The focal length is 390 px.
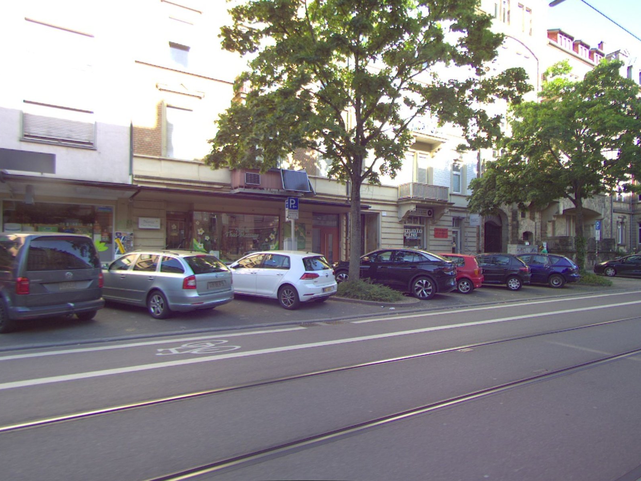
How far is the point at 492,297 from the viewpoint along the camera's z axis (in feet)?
43.8

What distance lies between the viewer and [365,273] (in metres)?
13.7

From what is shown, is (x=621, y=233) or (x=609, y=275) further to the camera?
(x=621, y=233)

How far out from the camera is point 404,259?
13.3 meters

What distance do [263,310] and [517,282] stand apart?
1136 cm

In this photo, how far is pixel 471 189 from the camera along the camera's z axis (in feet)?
75.1

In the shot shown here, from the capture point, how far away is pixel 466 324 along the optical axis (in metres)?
8.30

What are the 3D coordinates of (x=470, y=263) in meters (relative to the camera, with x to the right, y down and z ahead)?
(5.52, 0.82, 14.78)

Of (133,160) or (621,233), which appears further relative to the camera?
(621,233)

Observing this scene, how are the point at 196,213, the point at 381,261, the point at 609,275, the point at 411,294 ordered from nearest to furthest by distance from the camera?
the point at 411,294 → the point at 381,261 → the point at 196,213 → the point at 609,275

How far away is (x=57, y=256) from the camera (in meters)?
7.42

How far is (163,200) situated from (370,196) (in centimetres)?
1075

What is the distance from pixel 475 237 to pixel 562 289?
10.7 metres

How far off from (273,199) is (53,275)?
10187mm

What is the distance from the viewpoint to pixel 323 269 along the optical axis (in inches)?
423

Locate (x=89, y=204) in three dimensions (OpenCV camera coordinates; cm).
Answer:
(-988, -149, 1657)

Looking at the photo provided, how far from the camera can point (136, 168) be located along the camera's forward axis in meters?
15.4

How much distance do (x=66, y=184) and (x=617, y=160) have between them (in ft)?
71.5

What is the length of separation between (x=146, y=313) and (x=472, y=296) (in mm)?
10286

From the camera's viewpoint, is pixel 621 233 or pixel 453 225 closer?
pixel 453 225

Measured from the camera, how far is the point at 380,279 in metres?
13.5

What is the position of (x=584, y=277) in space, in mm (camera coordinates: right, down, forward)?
(12654, 1733, 19337)

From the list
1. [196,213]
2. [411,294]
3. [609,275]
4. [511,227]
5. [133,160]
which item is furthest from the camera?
[511,227]
